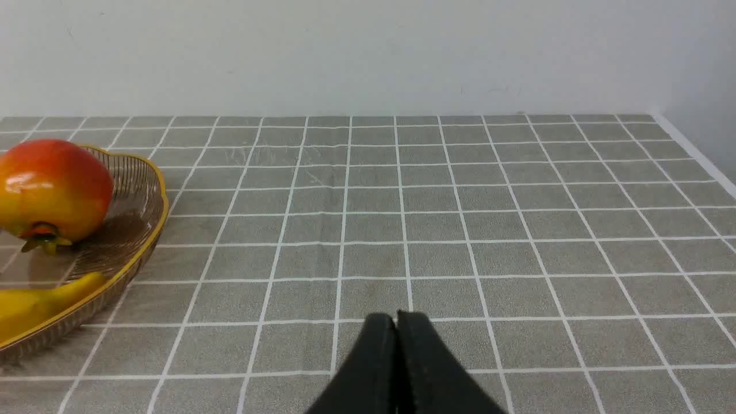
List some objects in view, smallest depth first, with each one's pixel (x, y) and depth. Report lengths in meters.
1. yellow banana: [21, 310], 0.299 m
2. brown wicker basket: [130, 232], 0.406 m

